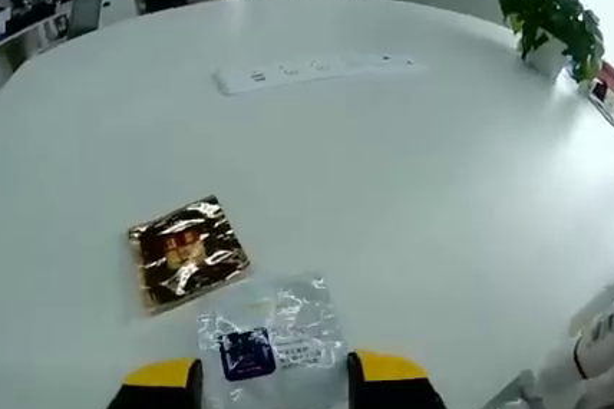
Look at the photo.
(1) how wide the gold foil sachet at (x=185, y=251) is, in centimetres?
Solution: roughly 6 centimetres
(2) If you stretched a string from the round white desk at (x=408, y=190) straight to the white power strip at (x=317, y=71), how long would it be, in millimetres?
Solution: About 205 millimetres.
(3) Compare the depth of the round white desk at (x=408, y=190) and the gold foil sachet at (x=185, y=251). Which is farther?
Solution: It's the round white desk.
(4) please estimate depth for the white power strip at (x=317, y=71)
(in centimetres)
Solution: Roughly 33 centimetres from the viewpoint.
